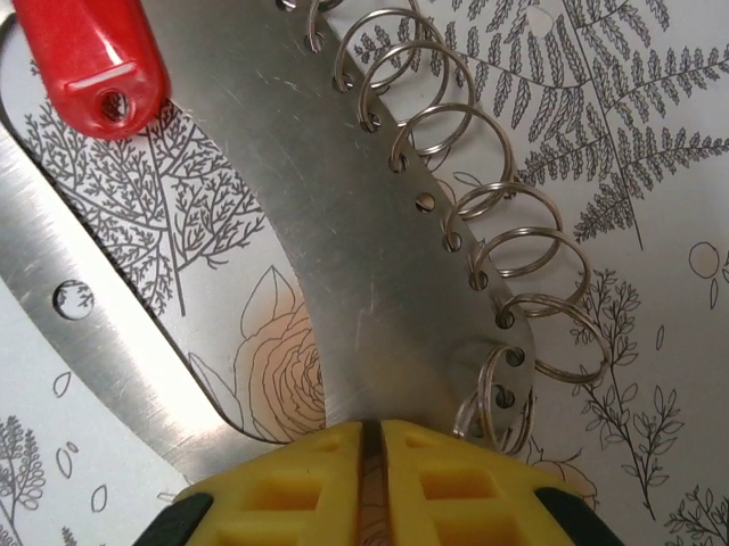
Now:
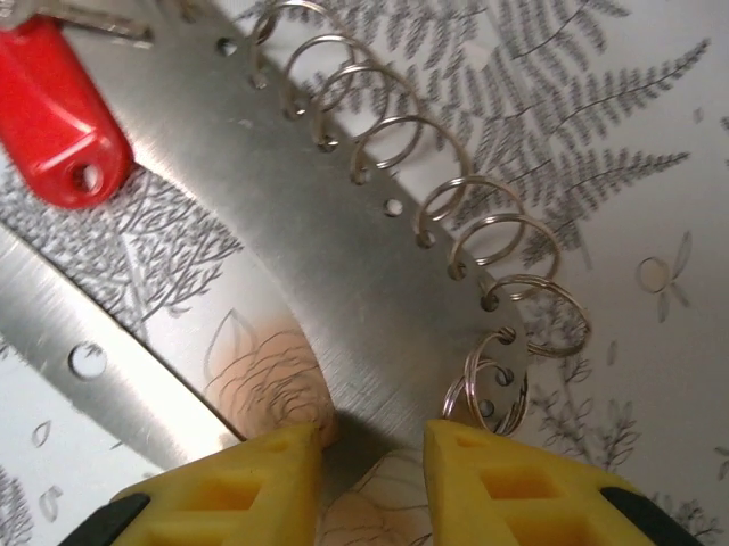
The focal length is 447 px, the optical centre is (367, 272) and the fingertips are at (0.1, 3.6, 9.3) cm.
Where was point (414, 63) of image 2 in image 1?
[476, 24]
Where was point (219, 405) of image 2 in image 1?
[251, 365]
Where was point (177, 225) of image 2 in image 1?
[221, 173]
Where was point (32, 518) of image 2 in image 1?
[45, 473]
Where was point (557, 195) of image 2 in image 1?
[613, 170]
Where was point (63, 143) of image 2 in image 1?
[98, 66]
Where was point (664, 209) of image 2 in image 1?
[720, 193]
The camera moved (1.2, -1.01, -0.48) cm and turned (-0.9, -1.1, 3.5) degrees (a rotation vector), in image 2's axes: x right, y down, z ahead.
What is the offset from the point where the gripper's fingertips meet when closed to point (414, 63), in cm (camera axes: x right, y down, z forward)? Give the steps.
Same point in image 1: (476, 24)
Lens distortion: small
With the camera's turn undone = (476, 24) rotated by (0.9, 1.1, -3.5) degrees = (470, 7)
Parallax in x = 470 - 414 = 56 px
Pixels from centre = 470 - 367 = 103 px
Depth = (focal length * move right - pixels from centre * move ahead) / parallax = (447 * 1.2 - 103 * (-0.48)) / 56 = (536.4 - (-49.44)) / 56 = 585.84 / 56 = 10.5 cm
Right of the camera = (x - centre x) * depth / focal length = (414 - 367) * 10.5 / 447 = 1.1 cm
Down from the camera = (y - centre y) * depth / focal length = (63 - 272) * 10.5 / 447 = -4.9 cm
Offset = (right, down, depth) - fingertips = (1.1, -4.9, 10.5) - (0.1, 3.6, 9.3) = (1.0, -8.5, 1.2) cm
Would closing now pinch that exact spot? no
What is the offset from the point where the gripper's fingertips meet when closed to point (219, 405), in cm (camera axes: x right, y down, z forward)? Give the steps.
Same point in image 1: (251, 365)
Lens distortion: small
With the camera's turn undone = (251, 365) rotated by (0.9, 1.1, -3.5) degrees = (266, 364)
Parallax in x = 266 - 219 = 47 px
Pixels from centre = 266 - 367 = -101 px
Depth = (focal length * move right - pixels from centre * move ahead) / parallax = (447 * 1.2 - (-101) * (-0.48)) / 47 = (536.4 - 48.48) / 47 = 487.92 / 47 = 10.4 cm
Right of the camera = (x - centre x) * depth / focal length = (219 - 367) * 10.4 / 447 = -3.4 cm
Down from the camera = (y - centre y) * depth / focal length = (405 - 272) * 10.4 / 447 = 3.1 cm
Offset = (right, down, depth) - fingertips = (-3.4, 3.1, 10.4) - (0.1, 3.6, 9.3) = (-3.5, -0.5, 1.1) cm
Would closing now pinch that exact spot? maybe
